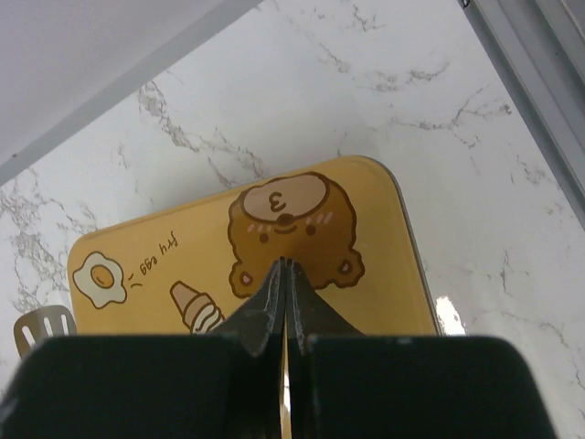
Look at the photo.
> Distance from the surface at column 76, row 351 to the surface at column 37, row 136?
Best guess: 12.9 in.
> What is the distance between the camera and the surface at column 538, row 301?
It's roughly 7.0 in from the lens.
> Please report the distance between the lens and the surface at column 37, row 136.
It's roughly 11.4 in from the lens.
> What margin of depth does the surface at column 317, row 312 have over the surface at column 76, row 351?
About 2.3 in.
